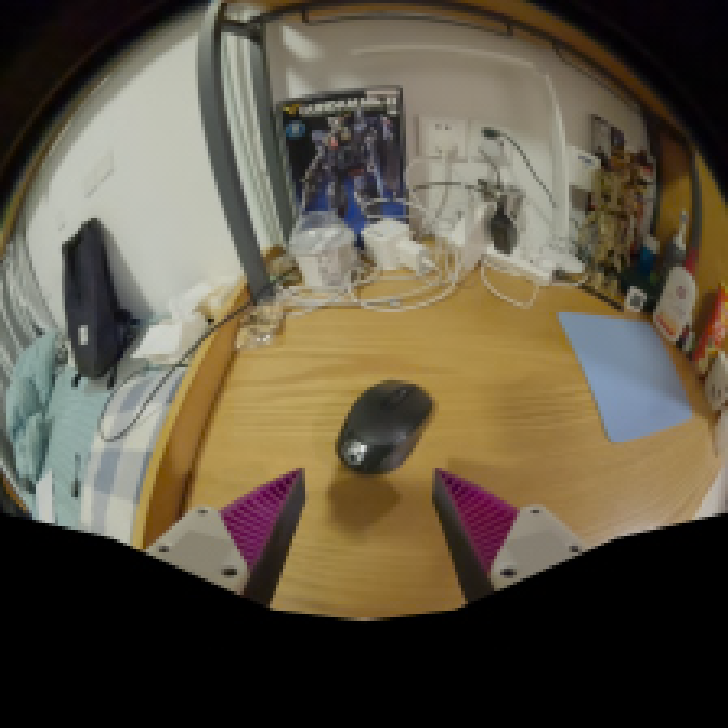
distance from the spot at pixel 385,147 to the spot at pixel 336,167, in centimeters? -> 8.3cm.
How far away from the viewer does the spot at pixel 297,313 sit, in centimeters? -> 38.8cm.
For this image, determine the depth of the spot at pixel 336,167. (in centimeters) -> 36.9cm.
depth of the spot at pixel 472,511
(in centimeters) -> 10.7cm.
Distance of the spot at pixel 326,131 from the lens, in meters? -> 0.320m.
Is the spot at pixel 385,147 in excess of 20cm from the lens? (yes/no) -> Yes.
